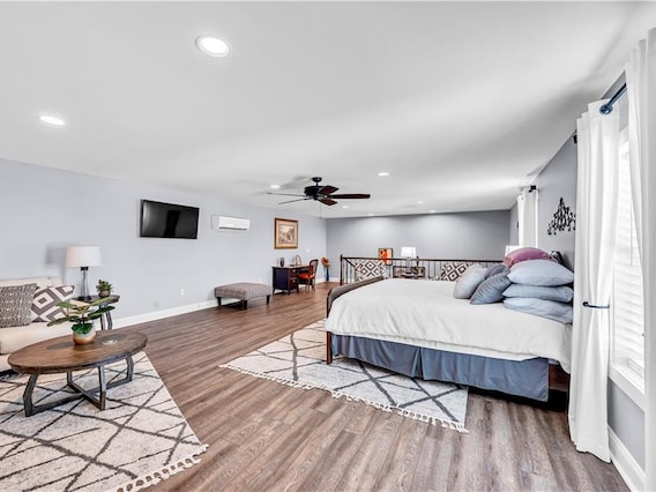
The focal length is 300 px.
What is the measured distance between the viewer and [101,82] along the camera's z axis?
6.38 ft

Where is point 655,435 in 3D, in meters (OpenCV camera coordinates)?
(1.26, 0.73, 1.22)

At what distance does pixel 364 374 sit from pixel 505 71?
2.80 metres

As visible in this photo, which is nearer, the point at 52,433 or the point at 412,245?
the point at 52,433

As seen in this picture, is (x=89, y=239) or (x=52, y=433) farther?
(x=89, y=239)

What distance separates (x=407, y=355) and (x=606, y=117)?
235 cm

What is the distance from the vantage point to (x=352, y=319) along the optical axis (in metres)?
3.19

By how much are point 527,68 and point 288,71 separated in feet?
4.75

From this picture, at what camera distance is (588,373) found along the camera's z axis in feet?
6.48

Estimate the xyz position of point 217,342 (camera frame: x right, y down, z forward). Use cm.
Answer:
(-152, 132, 408)

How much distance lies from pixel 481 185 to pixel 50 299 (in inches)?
257

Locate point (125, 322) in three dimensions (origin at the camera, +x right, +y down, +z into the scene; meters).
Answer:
(-3.29, 1.25, 4.77)

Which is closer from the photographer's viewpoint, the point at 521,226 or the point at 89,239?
the point at 89,239

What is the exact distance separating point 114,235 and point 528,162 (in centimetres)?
604

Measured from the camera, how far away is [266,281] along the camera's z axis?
8.15 metres

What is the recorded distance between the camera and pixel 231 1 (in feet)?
4.29

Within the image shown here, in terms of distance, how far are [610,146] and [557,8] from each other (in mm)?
1004

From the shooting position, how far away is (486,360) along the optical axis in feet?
8.80

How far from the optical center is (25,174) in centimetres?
375

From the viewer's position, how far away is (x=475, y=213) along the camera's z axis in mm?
9721

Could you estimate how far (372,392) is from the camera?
278 centimetres

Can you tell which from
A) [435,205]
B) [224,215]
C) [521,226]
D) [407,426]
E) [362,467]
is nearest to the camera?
[362,467]

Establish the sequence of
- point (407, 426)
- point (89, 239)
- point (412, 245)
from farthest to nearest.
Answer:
point (412, 245) → point (89, 239) → point (407, 426)
